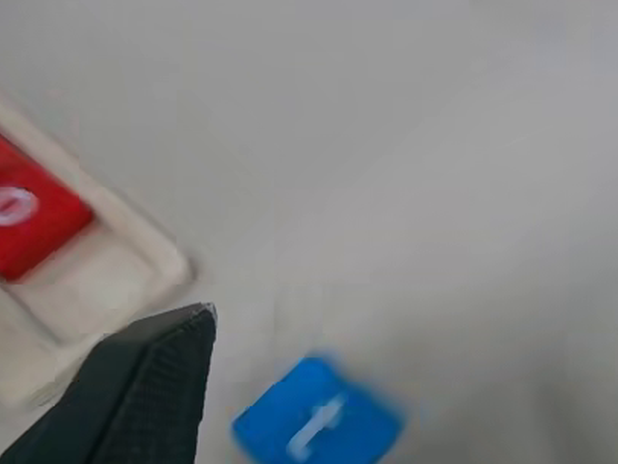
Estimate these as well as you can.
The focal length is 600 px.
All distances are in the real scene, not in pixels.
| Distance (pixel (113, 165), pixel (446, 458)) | 14 centimetres. |
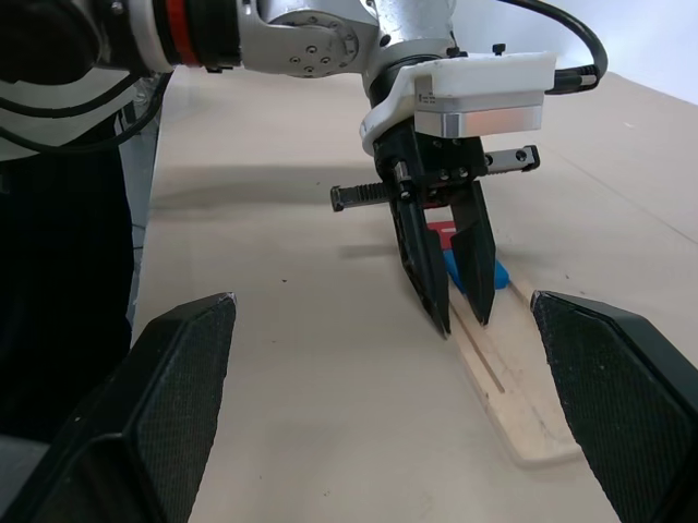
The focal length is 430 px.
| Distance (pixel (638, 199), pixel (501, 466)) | 29 centimetres. |
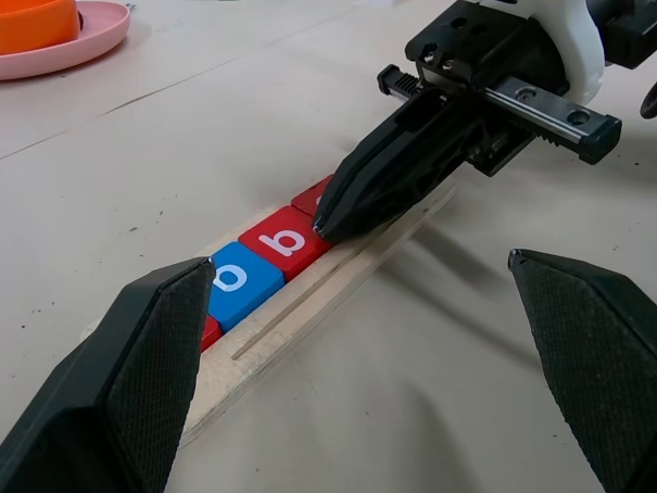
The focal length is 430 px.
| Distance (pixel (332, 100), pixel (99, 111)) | 17 centimetres. |
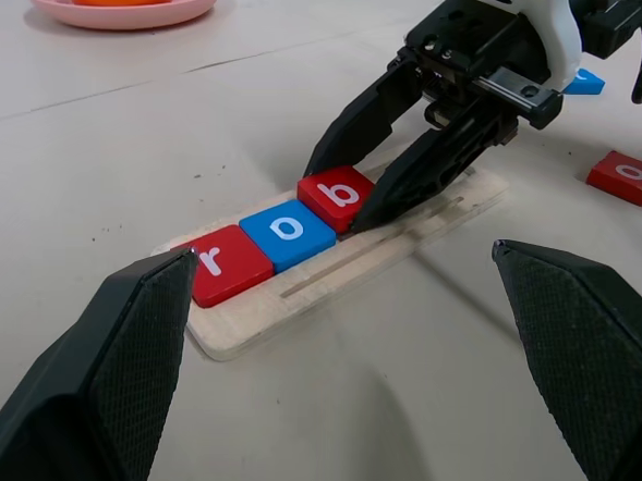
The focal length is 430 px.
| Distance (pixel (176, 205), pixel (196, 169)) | 3 centimetres. |
